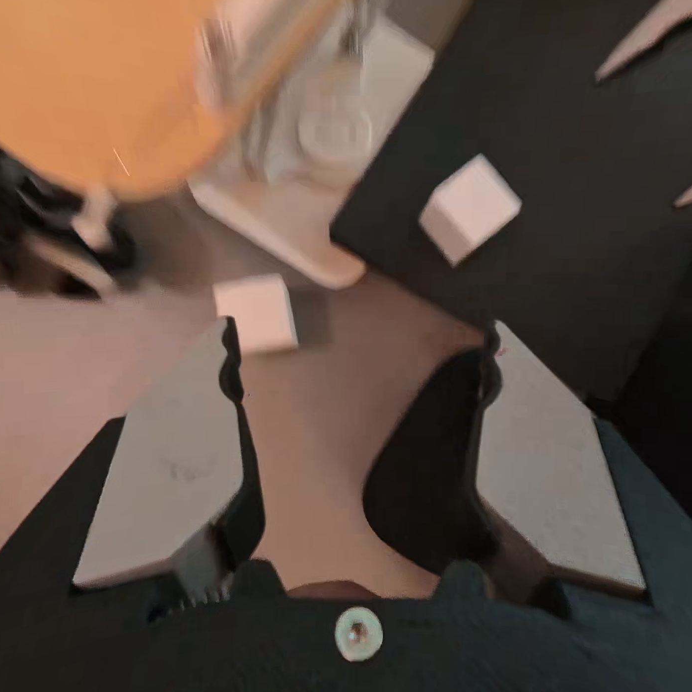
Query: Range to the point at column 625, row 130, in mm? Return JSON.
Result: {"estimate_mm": 351}
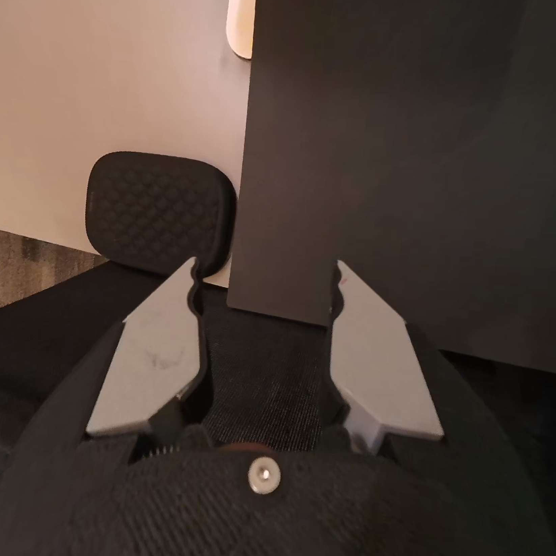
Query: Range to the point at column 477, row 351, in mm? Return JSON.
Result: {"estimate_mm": 227}
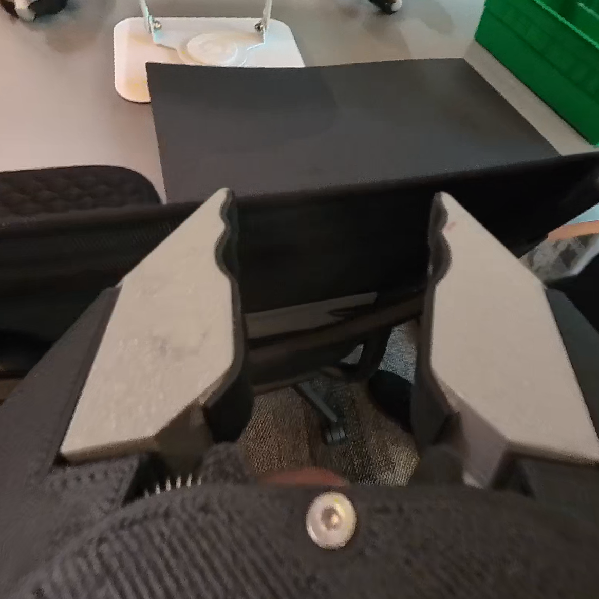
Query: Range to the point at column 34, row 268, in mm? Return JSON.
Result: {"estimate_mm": 191}
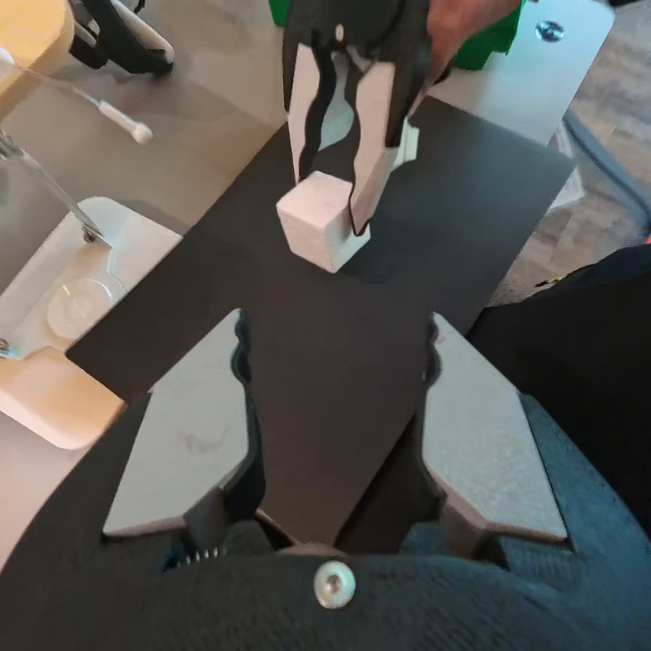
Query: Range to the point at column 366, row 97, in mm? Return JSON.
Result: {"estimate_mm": 213}
